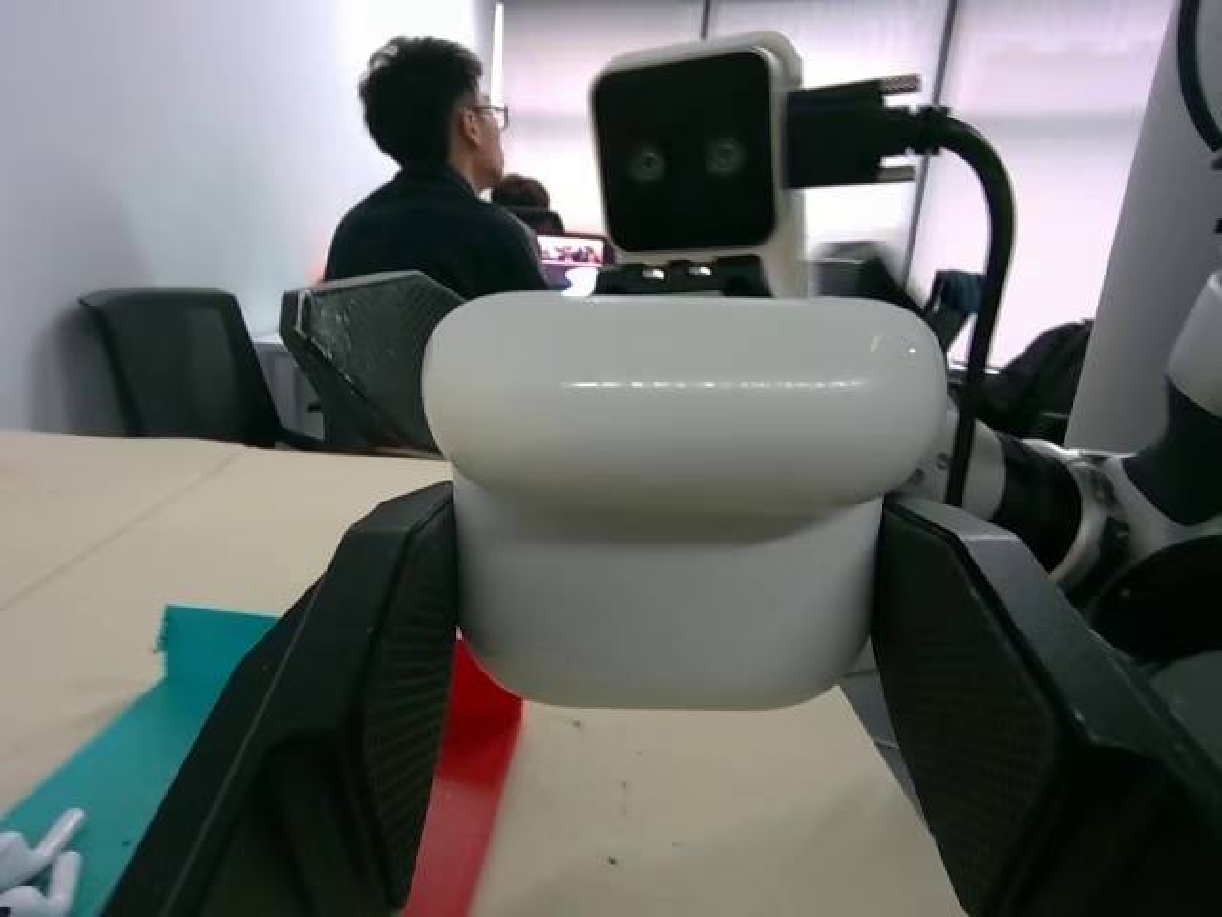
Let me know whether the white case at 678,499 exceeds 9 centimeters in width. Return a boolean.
False
